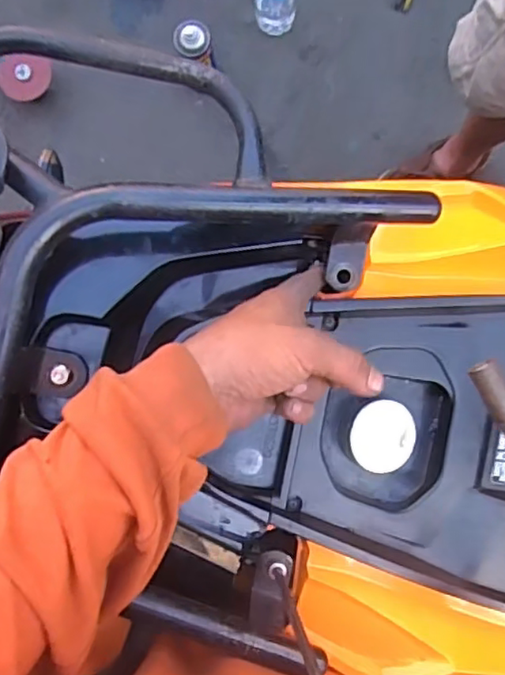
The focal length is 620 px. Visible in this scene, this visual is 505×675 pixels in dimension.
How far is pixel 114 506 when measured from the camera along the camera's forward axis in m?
0.300

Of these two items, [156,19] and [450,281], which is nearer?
[450,281]

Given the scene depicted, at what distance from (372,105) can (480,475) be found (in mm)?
948

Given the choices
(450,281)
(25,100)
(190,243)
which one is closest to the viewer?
(190,243)

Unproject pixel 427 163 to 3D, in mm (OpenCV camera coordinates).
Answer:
(324, -321, 1129)

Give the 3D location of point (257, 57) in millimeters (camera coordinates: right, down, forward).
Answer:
(10, -549, 1223)

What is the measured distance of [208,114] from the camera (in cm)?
122.4

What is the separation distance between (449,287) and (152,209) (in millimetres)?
229

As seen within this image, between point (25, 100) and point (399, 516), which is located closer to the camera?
point (399, 516)

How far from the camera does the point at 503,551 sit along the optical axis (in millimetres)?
493

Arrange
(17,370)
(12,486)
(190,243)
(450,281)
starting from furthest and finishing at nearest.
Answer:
(450,281)
(190,243)
(17,370)
(12,486)

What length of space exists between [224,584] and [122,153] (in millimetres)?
990

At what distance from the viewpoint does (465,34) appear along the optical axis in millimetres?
760

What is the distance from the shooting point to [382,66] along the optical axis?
1217mm

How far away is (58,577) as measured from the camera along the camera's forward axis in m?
0.285

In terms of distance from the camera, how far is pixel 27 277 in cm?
33.9

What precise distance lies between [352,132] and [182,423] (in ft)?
3.466

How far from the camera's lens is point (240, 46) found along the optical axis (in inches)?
48.09

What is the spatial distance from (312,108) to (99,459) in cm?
108.7

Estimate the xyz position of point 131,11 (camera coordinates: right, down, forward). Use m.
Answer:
(-0.235, -0.636, 1.231)

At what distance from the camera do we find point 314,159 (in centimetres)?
123.6

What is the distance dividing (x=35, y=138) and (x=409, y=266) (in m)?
1.013

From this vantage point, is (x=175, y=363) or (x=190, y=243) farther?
(x=190, y=243)
